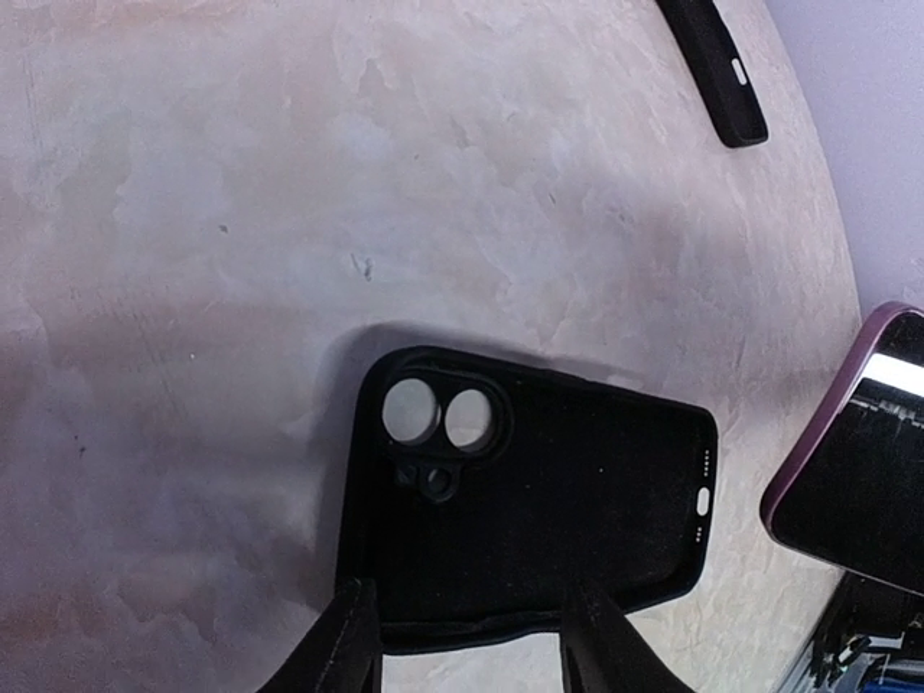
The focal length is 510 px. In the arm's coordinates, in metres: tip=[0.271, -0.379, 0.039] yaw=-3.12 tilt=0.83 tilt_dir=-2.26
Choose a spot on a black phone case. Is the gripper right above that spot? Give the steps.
Black phone case: pixel (588, 475)
Going straight down, the gripper lands at: (403, 568)
Error right in the image ≈ 0.065 m
Error up in the image ≈ 0.018 m
Image right, in the arm's axes = (cos(yaw), sin(yaw)) = (cos(-3.12), sin(-3.12)) = (-1.000, -0.022)
Image up, in the arm's axes = (-sin(yaw), cos(yaw)) = (0.022, -1.000)
Move = error right * image right + error up * image up = 0.065 * (-1.000, -0.022) + 0.018 * (0.022, -1.000) = (-0.065, -0.019) m
Goal = tip + move = (0.271, -0.379) + (-0.065, -0.019) = (0.206, -0.398) m
Length of the move = sqrt((-0.065)^2 + (-0.019)^2) = 0.068 m
Lined up (within 0.02 m)? 0.068 >= 0.02, so no
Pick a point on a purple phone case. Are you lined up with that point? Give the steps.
Purple phone case: pixel (848, 376)
Going straight down, the gripper lands at: (403, 568)
Error right in the image ≈ 0.072 m
Error up in the image ≈ 0.041 m
Image right, in the arm's axes = (cos(yaw), sin(yaw)) = (cos(-3.12), sin(-3.12)) = (-1.000, -0.022)
Image up, in the arm's axes = (-sin(yaw), cos(yaw)) = (0.022, -1.000)
Move = error right * image right + error up * image up = 0.072 * (-1.000, -0.022) + 0.041 * (0.022, -1.000) = (-0.071, -0.043) m
Goal = tip + move = (0.271, -0.379) + (-0.071, -0.043) = (0.200, -0.422) m
Length of the move = sqrt((-0.071)^2 + (-0.043)^2) = 0.083 m
Lined up (within 0.02 m)? 0.083 >= 0.02, so no
